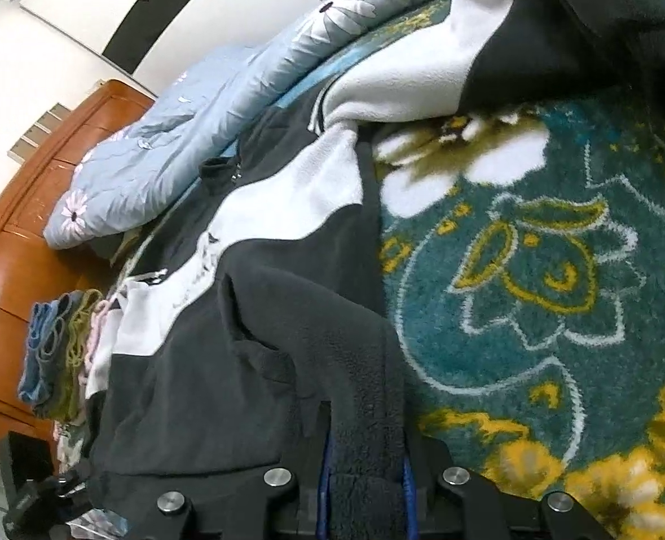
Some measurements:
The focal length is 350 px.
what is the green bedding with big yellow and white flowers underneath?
the black and white fleece top
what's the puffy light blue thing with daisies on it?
a quilt
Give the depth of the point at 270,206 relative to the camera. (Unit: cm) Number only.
27.4
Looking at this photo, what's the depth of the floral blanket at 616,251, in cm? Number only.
9.4
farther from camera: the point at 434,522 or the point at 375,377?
point at 375,377
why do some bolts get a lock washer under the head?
It helps keep the bolt from working loose under vibration.
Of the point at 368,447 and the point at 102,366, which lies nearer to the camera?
point at 368,447
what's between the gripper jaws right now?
A dark grey fleece sleeve is between the jaws.
